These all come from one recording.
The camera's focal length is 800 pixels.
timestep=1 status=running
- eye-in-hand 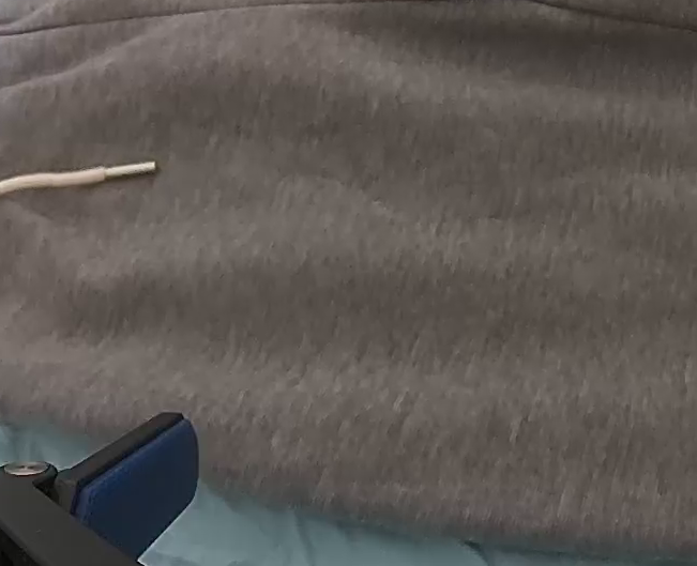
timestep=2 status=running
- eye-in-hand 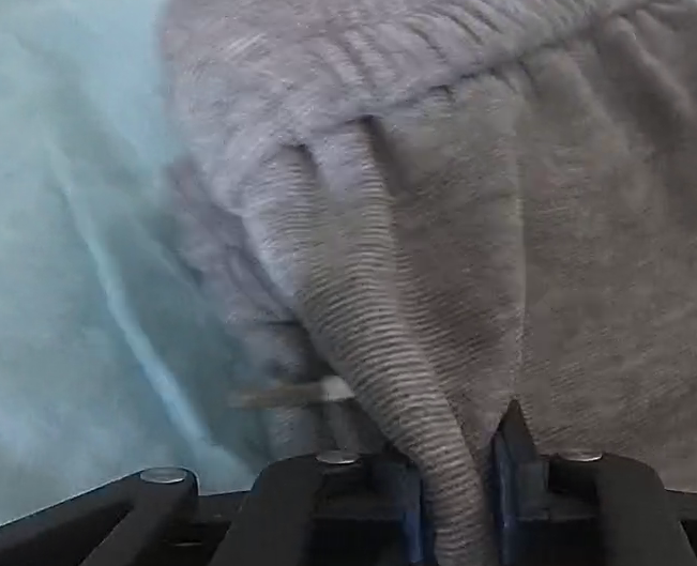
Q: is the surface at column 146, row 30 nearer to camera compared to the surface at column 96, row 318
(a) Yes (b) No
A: (b) No
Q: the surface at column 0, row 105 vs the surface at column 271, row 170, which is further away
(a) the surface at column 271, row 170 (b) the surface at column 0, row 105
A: (b) the surface at column 0, row 105
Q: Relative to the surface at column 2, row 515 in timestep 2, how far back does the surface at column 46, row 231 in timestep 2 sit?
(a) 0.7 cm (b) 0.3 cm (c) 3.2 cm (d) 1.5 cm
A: (c) 3.2 cm
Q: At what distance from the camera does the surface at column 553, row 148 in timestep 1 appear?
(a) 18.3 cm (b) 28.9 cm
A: (b) 28.9 cm
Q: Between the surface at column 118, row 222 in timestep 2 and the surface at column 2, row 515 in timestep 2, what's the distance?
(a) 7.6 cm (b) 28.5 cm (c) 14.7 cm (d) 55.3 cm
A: (a) 7.6 cm
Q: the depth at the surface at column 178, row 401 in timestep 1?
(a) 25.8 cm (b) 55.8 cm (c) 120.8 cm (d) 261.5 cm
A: (a) 25.8 cm
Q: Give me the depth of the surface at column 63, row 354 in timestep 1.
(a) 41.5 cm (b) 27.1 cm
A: (b) 27.1 cm
